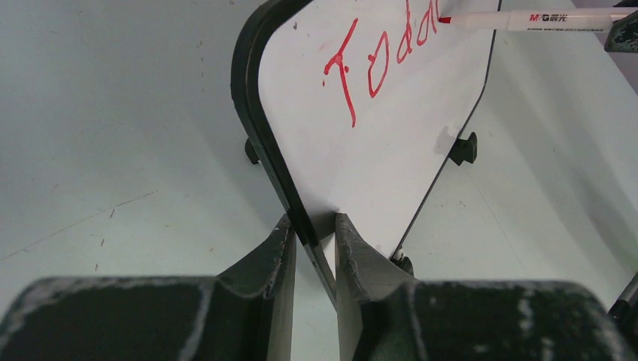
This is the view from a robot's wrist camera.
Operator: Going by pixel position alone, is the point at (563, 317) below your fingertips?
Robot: yes
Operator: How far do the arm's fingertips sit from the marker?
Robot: roughly 156 mm
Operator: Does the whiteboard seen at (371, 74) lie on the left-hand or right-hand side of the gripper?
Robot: right
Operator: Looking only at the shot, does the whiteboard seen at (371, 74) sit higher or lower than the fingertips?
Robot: higher
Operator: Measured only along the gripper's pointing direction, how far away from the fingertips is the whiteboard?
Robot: roughly 39 mm
